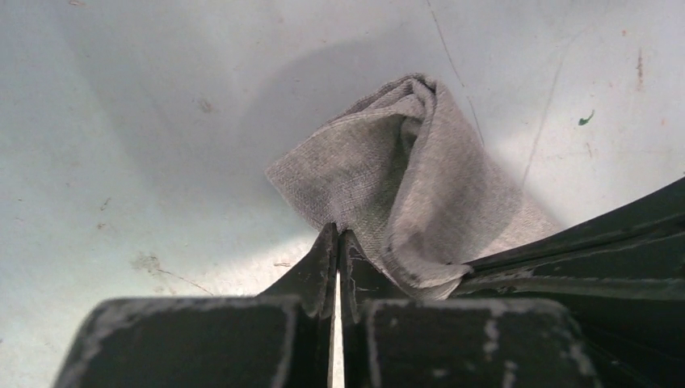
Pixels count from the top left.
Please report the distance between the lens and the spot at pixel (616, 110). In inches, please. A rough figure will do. Around 8 in
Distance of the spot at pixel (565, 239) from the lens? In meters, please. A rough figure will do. Around 0.10 m
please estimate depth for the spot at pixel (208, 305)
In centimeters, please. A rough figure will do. Around 3 cm
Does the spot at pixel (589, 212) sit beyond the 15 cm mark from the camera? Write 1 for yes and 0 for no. 1
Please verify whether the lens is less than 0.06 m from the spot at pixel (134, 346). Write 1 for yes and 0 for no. 1
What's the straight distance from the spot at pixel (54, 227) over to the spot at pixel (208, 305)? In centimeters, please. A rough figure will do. Around 14 cm
